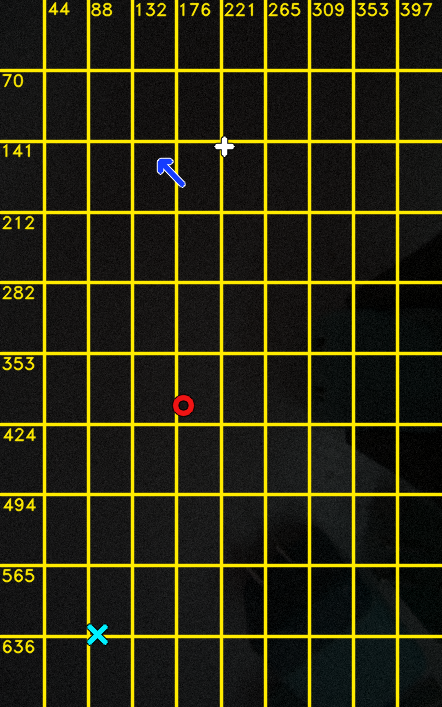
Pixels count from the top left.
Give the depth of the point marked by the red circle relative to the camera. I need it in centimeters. 10.2 cm
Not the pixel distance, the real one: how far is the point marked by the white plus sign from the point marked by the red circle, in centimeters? 10.7 cm
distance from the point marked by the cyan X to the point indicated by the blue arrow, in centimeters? 19.6 cm
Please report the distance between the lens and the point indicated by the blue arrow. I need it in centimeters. 10.1 cm
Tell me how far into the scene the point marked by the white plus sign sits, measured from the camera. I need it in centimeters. 10.1 cm
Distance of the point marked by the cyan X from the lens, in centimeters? 10.2 cm
